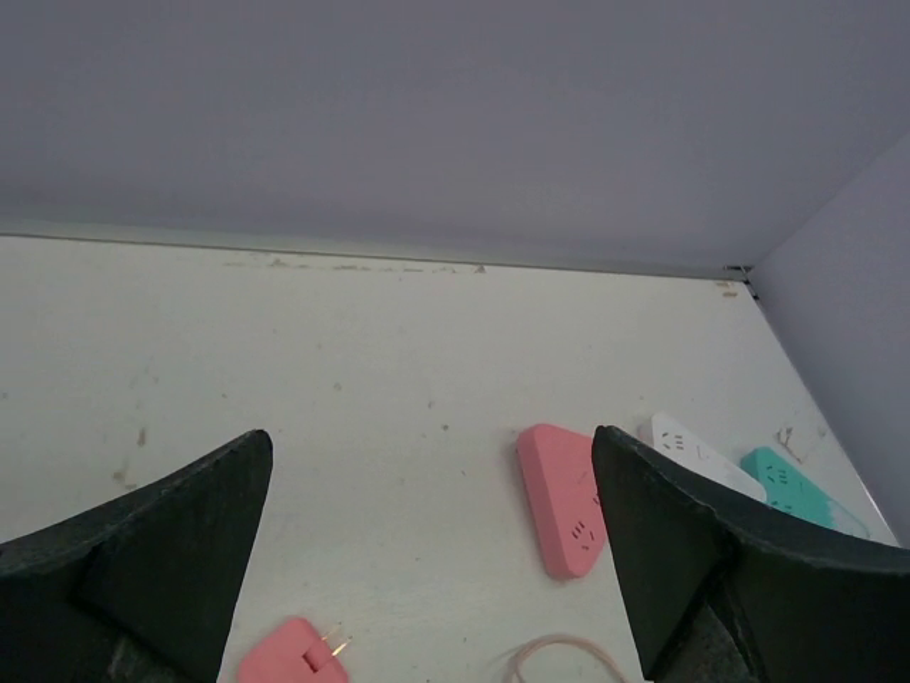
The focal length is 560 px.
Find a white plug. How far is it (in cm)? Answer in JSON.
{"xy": [664, 434], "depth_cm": 57.5}
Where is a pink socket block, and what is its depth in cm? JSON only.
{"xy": [555, 454], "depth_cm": 50.0}
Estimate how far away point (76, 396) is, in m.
0.43
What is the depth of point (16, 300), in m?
0.46
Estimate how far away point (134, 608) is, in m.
0.08
